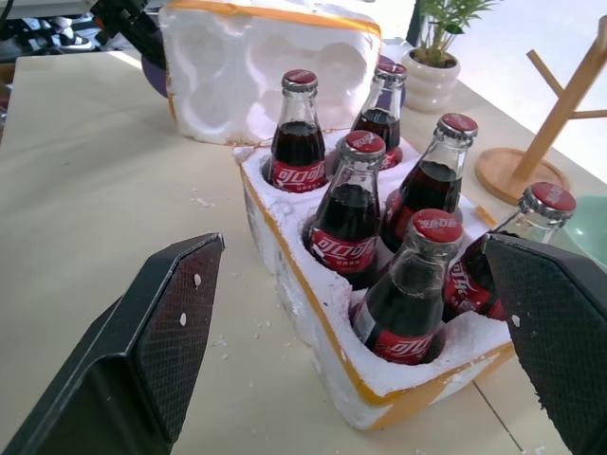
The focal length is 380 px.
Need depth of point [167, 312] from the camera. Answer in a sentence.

The camera is separated from point [167, 312] by 3 in.

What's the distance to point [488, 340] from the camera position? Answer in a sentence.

Point [488, 340] is at a depth of 9 in.

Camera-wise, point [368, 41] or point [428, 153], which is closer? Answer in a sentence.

Checking point [368, 41] against point [428, 153], the one with less depth is point [428, 153].

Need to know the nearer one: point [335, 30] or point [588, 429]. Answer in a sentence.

Of point [335, 30] and point [588, 429], the camera is closer to point [588, 429].

